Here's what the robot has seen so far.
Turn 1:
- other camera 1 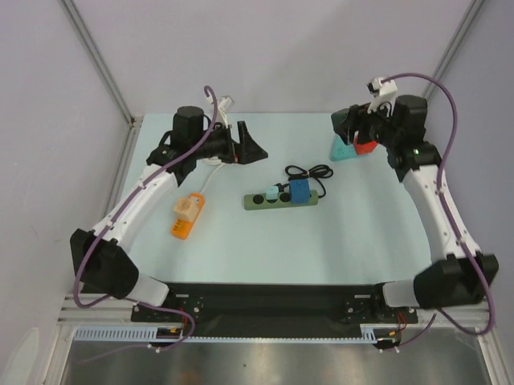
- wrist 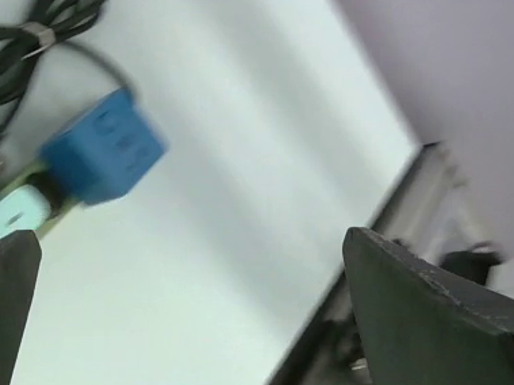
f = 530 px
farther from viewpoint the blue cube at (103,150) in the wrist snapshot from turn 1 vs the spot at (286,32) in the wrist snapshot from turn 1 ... spot at (286,32) in the wrist snapshot from turn 1
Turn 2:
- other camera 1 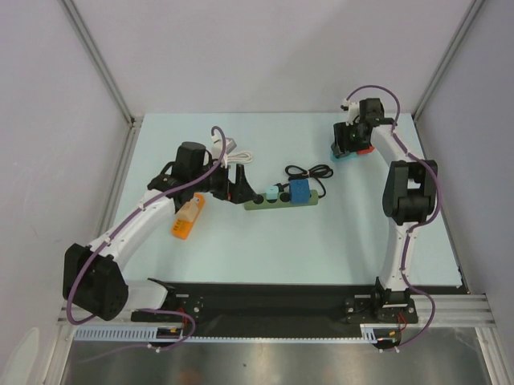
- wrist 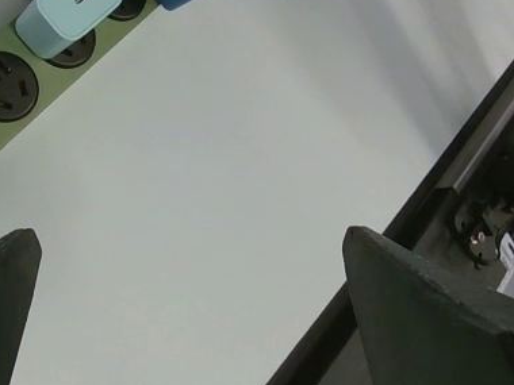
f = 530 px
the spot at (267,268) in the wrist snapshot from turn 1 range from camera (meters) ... 0.561
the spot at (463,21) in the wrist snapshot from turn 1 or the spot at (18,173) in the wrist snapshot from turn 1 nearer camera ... spot at (18,173) in the wrist snapshot from turn 1
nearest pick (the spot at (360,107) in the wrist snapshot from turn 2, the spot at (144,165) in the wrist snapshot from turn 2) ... spot at (144,165) in the wrist snapshot from turn 2
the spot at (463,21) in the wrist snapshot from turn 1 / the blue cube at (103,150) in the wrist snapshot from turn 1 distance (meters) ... 0.569
